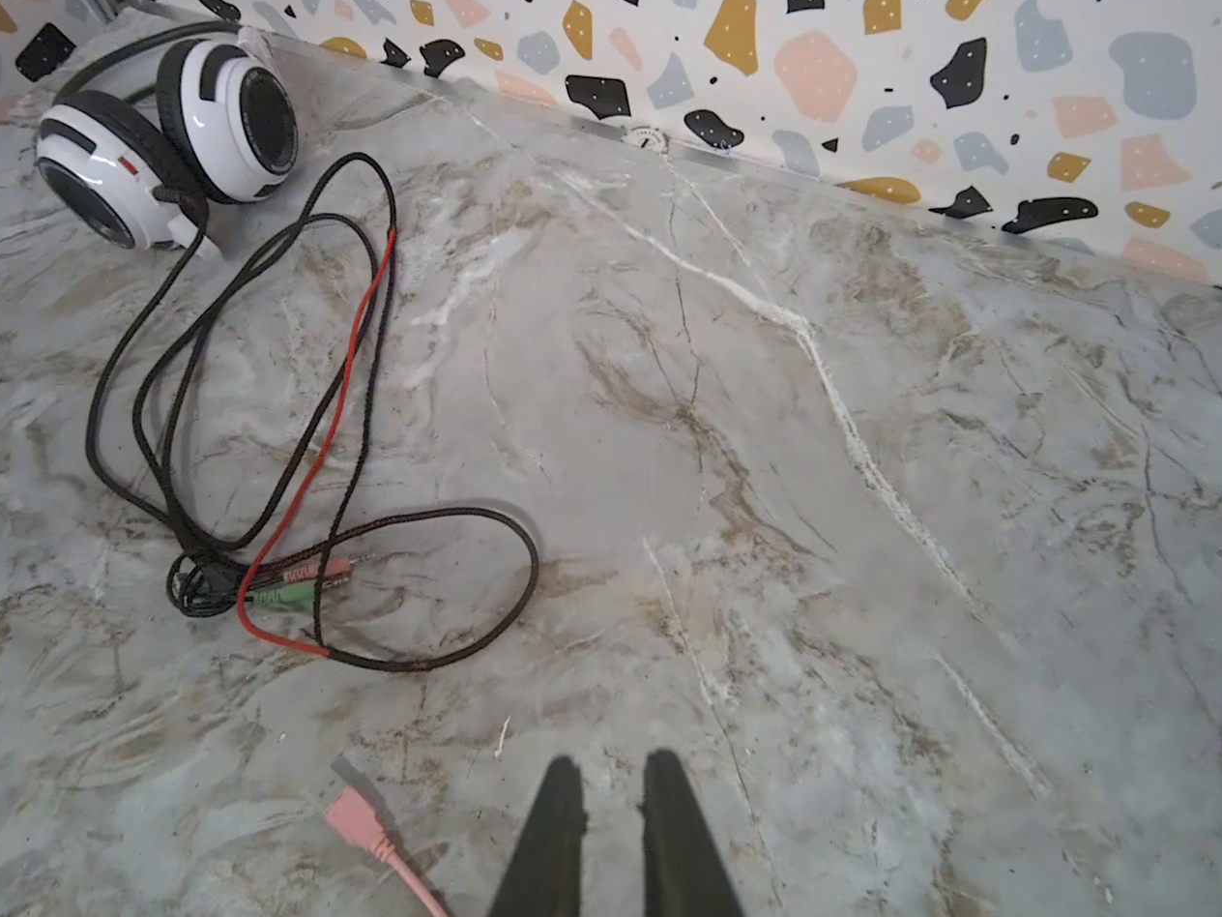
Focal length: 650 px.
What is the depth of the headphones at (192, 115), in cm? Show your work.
True span ≈ 15.5 cm
Endpoints: (90, 227), (252, 50)
Span in pixels = √((252 - 90)² + (227 - 50)²) = 240 px
Distance from the camera = focal length × true span / span in pixels = 650 × 15.5 / 240 = 42.0 cm
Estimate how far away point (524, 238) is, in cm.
47.2
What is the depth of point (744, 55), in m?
0.465
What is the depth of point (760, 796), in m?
0.305
